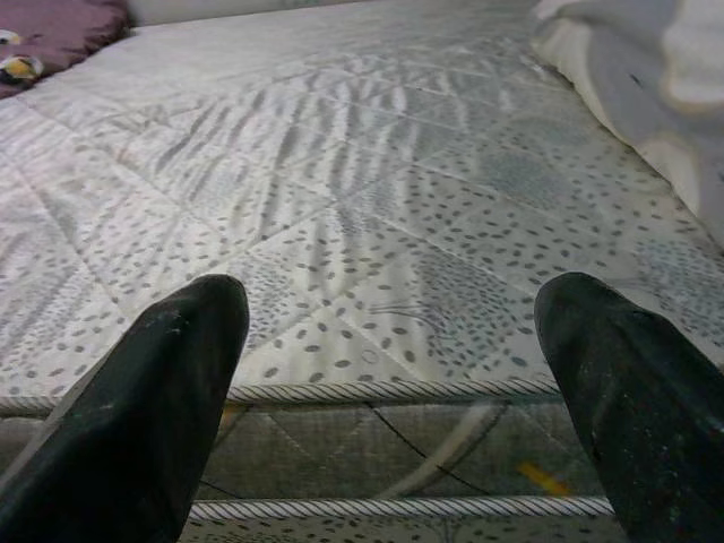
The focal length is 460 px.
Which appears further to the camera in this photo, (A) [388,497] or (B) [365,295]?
(B) [365,295]

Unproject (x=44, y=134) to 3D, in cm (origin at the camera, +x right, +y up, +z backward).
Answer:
(-45.4, 19.6, -65.3)

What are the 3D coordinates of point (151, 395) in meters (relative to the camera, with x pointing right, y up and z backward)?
(-0.028, -0.017, -0.061)

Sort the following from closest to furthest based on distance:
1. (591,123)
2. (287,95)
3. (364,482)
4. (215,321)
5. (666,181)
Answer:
(215,321) → (364,482) → (666,181) → (591,123) → (287,95)

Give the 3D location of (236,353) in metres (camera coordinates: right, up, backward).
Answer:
(-0.028, -0.018, -0.101)

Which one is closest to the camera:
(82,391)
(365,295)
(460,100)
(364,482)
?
(82,391)

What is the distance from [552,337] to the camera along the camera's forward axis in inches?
3.71

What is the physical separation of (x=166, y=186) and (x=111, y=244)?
0.102 metres

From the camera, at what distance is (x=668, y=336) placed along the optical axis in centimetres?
6.8

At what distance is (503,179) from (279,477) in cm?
30.4

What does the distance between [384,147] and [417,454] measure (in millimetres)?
332

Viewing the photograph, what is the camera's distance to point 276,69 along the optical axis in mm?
780

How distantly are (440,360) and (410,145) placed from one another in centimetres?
29.2

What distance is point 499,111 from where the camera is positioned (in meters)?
0.540

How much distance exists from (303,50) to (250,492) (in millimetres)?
821

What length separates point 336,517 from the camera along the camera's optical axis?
0.268m

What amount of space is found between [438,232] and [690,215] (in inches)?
7.57

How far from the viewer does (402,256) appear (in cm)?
33.1

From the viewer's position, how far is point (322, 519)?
0.270 meters

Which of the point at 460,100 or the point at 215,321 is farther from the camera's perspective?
the point at 460,100

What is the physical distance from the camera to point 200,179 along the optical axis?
47.2 centimetres

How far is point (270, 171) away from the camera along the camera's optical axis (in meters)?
0.468
